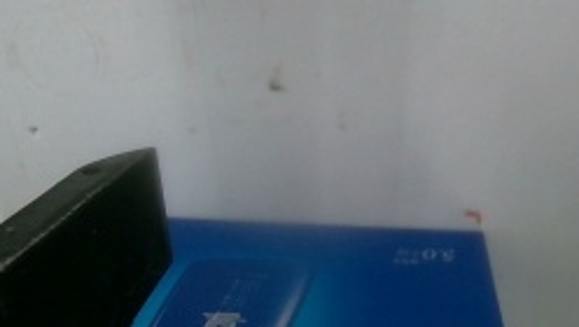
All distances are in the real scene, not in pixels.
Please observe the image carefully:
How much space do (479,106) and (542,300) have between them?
13.2 cm

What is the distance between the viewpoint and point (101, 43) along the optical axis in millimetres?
297

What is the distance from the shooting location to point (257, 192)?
1.020 feet

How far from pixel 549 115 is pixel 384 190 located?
0.100m

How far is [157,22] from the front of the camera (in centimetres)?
28.5

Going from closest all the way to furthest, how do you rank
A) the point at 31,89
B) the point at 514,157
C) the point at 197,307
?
the point at 197,307 → the point at 514,157 → the point at 31,89

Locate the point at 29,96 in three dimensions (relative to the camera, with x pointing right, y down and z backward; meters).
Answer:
(-0.151, -0.040, -0.322)

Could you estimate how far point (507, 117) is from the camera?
0.848 ft

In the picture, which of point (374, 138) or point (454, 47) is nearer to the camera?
point (454, 47)

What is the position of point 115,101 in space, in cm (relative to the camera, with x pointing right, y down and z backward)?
(-9.9, -3.6, -30.9)

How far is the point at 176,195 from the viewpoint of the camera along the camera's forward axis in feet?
1.067

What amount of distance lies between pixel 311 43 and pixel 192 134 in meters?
0.090

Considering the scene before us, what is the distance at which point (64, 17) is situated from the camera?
0.973 feet

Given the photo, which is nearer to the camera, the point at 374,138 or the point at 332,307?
the point at 332,307

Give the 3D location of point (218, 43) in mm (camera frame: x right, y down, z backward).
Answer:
(-37, -65, -281)

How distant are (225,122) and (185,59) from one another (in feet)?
0.133

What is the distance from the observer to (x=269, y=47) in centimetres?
27.5

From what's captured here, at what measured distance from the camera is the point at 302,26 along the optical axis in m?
0.267

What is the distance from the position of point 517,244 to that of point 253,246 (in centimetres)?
15.4

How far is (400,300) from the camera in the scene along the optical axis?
0.770ft

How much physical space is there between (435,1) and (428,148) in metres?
0.079

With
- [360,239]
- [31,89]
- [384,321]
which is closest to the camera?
[384,321]

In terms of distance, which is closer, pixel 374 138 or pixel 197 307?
pixel 197 307
